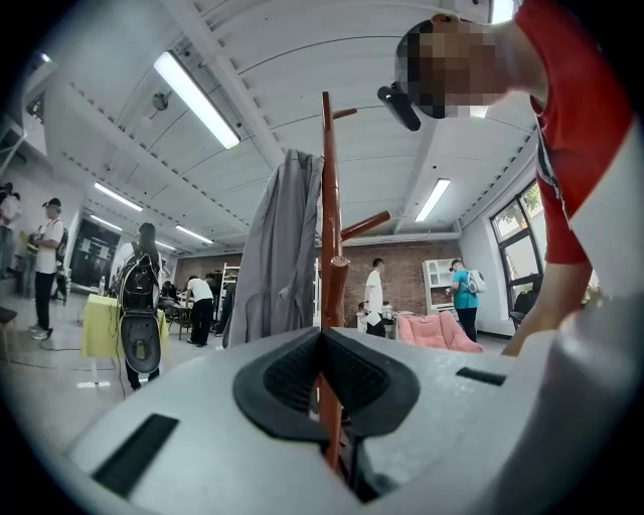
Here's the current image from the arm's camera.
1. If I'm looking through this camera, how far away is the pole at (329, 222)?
0.23 m
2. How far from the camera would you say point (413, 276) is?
3.58 m
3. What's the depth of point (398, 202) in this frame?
2.90 m
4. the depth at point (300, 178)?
0.26 m
